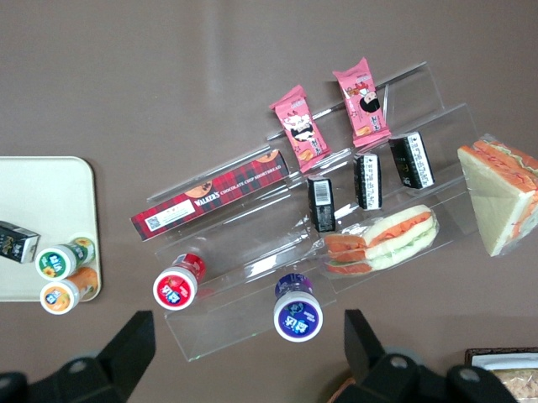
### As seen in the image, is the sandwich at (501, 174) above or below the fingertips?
Above.

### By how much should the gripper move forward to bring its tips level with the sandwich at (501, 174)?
20.6 centimetres.

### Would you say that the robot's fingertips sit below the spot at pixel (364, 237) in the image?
Yes.

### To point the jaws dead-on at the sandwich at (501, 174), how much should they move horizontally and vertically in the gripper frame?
25.9 centimetres right; 5.8 centimetres up.

